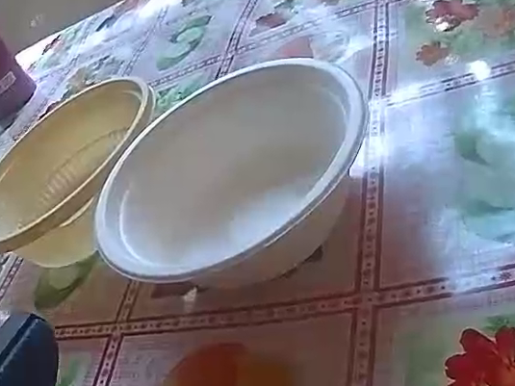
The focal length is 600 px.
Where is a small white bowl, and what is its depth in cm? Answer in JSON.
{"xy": [229, 172], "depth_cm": 30.3}
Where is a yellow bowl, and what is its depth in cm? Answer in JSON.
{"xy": [56, 172], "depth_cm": 39.6}
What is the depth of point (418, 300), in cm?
21.3
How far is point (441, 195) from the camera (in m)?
0.247
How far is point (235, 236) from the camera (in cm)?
28.4
